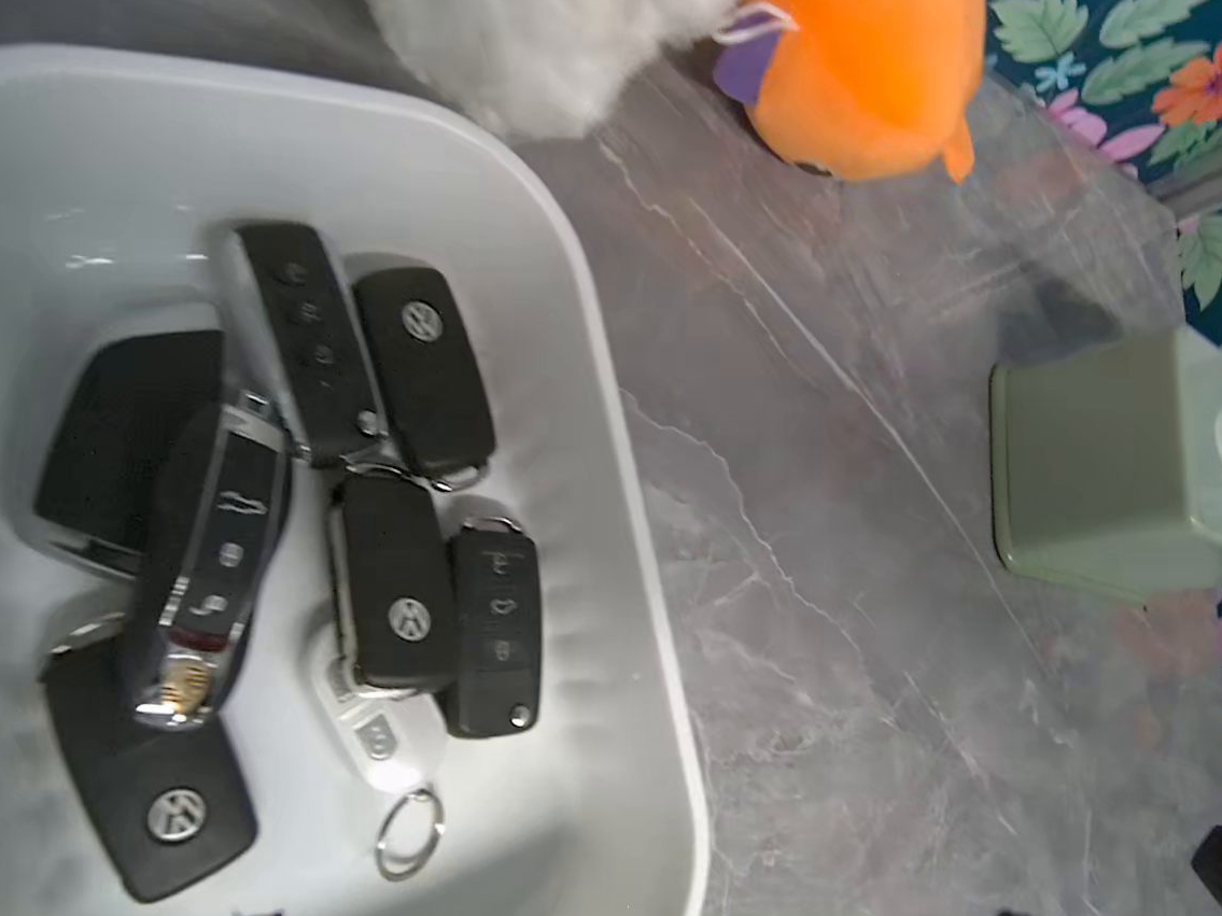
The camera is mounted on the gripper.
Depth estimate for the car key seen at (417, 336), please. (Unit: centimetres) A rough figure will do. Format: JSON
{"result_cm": 23}
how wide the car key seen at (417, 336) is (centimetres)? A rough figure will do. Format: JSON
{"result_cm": 3}
